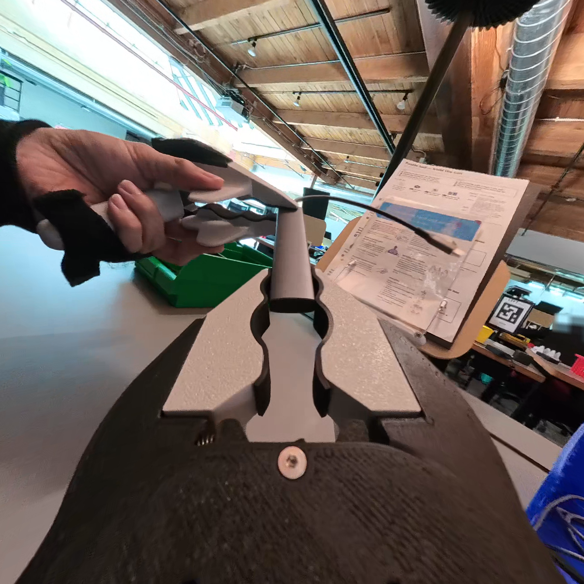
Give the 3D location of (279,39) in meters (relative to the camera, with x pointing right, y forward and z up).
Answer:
(-0.186, 3.698, 3.817)

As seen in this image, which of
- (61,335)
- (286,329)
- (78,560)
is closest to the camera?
(78,560)

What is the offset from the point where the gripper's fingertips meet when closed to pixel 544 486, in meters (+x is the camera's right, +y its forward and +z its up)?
(0.177, 0.019, -0.151)

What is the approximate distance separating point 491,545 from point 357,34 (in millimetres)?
4550

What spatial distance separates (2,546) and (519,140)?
4008mm

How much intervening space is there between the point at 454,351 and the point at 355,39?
4.38 m

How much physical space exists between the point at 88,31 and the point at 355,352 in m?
7.13

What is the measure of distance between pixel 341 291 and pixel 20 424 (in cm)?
23.1

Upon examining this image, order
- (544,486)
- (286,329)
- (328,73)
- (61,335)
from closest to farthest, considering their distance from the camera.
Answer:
(544,486)
(61,335)
(286,329)
(328,73)

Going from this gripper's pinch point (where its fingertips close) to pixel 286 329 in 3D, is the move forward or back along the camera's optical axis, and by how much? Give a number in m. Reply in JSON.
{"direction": "forward", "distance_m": 0.357}

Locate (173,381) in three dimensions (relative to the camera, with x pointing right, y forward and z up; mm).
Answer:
(-34, 70, -26)

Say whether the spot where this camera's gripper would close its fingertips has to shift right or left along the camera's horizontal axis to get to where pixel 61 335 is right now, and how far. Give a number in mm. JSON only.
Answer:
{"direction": "left", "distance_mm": 239}

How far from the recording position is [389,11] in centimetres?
265.3

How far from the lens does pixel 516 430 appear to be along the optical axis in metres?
0.47

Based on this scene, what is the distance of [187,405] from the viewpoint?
64mm

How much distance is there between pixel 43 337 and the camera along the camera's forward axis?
0.798ft

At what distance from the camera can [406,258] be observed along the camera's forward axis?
0.52m

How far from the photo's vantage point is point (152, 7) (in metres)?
3.84

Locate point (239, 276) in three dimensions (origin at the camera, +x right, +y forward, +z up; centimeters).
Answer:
(-9.9, 46.4, 2.9)

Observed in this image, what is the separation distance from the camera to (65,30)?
415.8 cm

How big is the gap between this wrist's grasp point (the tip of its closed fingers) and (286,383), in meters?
0.22

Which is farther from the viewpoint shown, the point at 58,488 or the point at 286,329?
the point at 286,329

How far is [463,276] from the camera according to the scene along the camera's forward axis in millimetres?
470

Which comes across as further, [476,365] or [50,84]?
[50,84]

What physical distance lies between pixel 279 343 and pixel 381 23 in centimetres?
412.5

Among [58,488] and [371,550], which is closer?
[371,550]

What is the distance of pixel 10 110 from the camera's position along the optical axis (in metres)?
4.27
